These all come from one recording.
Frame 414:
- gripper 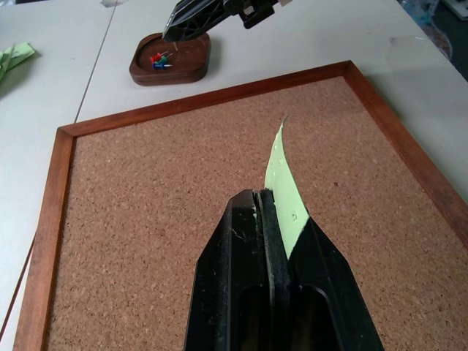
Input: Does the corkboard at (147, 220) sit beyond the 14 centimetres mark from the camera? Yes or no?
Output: yes
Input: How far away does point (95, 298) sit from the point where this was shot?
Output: around 18.2 centimetres
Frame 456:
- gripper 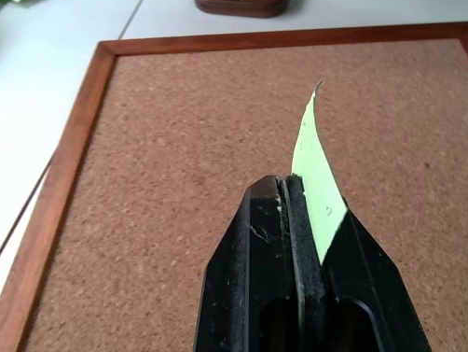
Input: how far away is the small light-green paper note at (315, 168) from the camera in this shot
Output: around 8.4 centimetres
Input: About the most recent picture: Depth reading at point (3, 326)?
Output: around 17.8 centimetres
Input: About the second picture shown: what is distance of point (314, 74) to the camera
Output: around 25.6 centimetres
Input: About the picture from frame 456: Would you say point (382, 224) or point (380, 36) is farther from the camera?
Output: point (380, 36)
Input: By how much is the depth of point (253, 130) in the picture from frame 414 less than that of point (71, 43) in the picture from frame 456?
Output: 6.6 centimetres
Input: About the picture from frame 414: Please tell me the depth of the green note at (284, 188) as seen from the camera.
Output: around 8.0 centimetres
